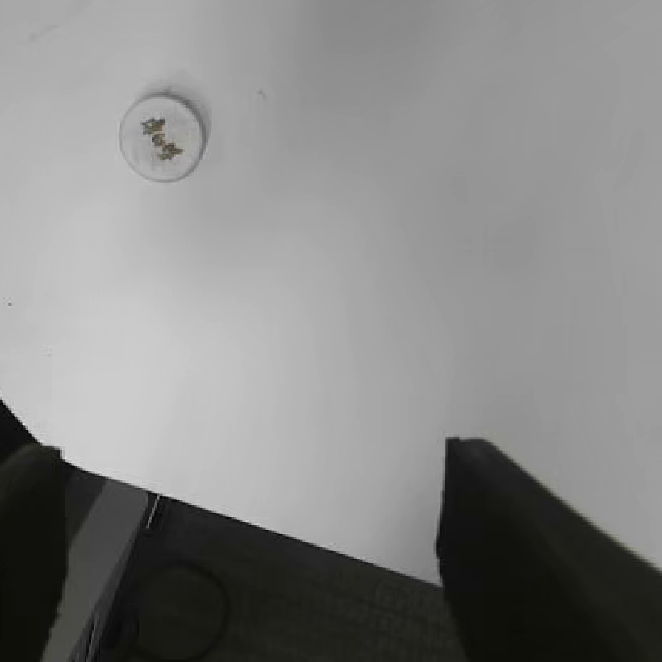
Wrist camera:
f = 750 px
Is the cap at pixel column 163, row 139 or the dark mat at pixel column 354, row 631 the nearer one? The cap
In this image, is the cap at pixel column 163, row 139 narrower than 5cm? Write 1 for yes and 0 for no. 1
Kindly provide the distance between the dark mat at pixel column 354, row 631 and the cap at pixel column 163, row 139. About 108.2cm
